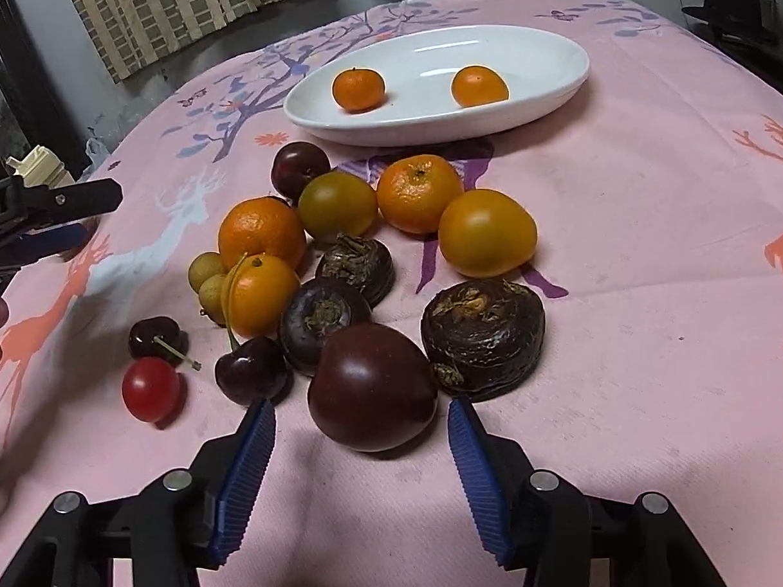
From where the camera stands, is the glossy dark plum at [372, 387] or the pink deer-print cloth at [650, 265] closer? the glossy dark plum
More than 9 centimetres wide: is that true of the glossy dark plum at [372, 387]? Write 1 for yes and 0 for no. 0
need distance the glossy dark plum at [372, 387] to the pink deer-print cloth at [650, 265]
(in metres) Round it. around 0.13 metres
